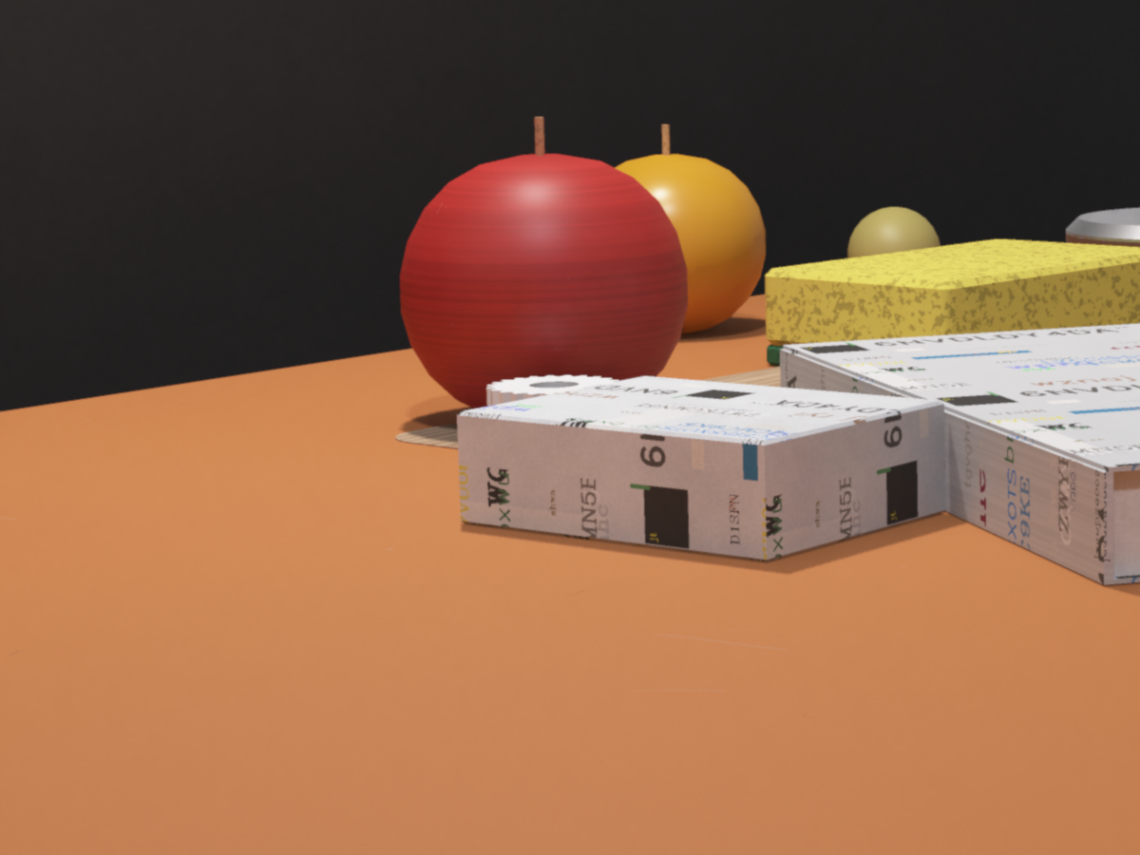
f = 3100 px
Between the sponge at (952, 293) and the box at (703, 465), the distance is 10.3 inches.
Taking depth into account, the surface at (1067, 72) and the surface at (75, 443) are 33.7 inches apart.
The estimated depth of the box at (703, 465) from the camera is 25.6 inches.
